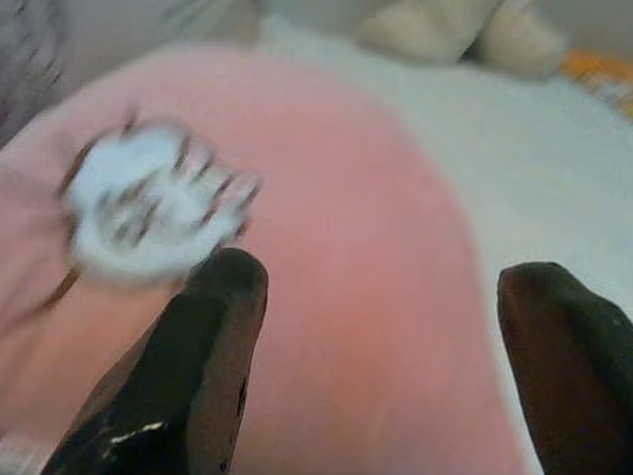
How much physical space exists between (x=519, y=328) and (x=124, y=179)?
0.551 feet

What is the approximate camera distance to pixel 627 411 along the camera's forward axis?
58 mm

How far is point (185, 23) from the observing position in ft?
2.12

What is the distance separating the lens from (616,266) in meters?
0.47

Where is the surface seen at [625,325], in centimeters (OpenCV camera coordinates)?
(4.6, 1.3, 7.3)

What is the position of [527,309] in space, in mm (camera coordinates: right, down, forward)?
(38, 13, 89)

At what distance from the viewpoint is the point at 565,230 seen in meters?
0.51

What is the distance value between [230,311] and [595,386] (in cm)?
5.2

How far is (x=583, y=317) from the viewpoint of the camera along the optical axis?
73 mm

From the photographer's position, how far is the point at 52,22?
0.31m

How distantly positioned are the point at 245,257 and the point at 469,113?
0.80m

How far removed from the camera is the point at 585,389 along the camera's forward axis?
2.60 inches

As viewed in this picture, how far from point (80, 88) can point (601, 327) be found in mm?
363

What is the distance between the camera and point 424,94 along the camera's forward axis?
2.771ft

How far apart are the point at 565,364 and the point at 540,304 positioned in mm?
13

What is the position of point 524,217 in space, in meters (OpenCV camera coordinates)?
(0.221, -0.021, 0.520)

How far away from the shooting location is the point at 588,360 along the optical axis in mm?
66
